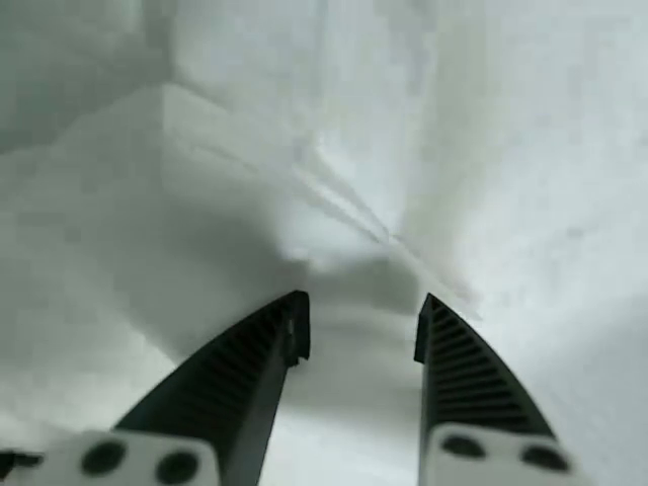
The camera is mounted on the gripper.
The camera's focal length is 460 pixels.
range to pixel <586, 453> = 6.6 in
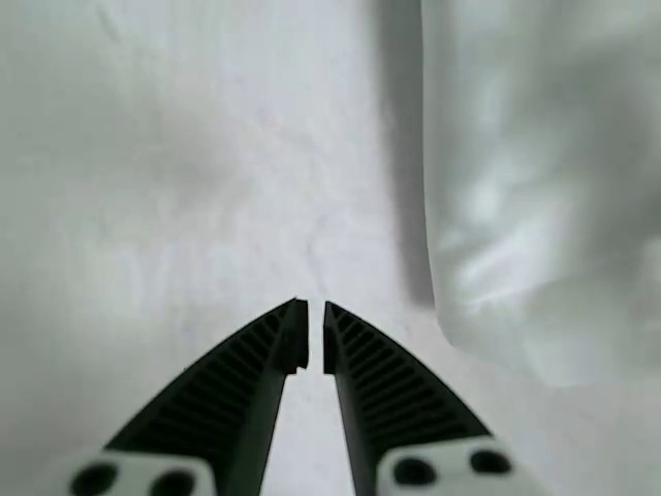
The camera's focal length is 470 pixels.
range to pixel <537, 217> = 6.5 in
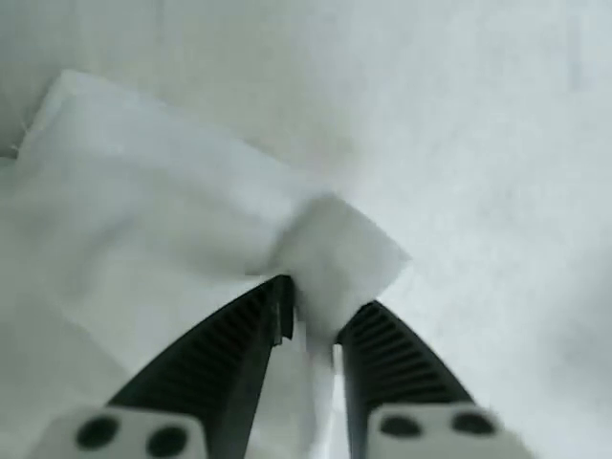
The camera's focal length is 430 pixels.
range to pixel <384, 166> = 4.8 in
